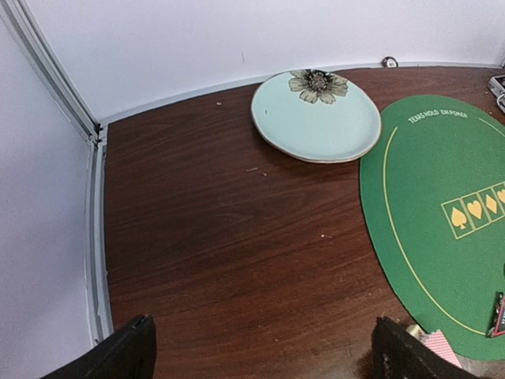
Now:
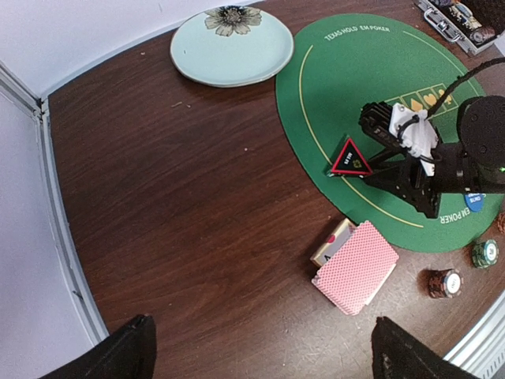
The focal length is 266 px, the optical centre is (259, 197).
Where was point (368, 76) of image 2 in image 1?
[449, 167]
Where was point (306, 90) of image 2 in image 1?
[390, 177]
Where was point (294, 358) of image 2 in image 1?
out of view
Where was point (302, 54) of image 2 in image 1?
[387, 136]
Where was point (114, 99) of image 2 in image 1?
[181, 148]
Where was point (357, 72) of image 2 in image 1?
[438, 162]
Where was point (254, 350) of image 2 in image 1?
out of view
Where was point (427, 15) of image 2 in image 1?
[499, 101]
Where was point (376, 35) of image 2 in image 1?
[456, 121]
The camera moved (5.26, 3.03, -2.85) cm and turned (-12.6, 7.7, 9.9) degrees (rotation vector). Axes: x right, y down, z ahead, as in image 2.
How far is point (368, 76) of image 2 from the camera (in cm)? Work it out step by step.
In image 1: (449, 167)
Lens distortion: too large to triangulate
Depth ≈ 39.0 cm
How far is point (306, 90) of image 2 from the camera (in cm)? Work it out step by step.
In image 1: (390, 177)
Lens distortion: too large to triangulate
Depth ≈ 37.5 cm
